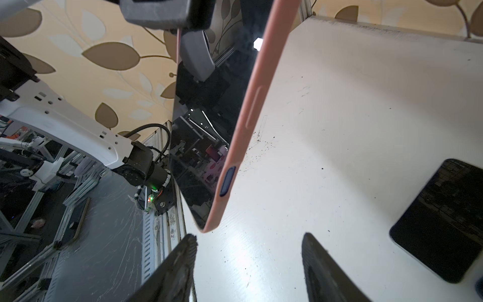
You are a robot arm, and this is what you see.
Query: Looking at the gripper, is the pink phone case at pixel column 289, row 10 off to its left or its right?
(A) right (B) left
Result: A
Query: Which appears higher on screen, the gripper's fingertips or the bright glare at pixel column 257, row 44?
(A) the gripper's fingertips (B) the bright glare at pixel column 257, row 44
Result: B
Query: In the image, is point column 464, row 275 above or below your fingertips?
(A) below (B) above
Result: A
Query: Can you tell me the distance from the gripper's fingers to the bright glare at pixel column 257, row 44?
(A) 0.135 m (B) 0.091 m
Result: B
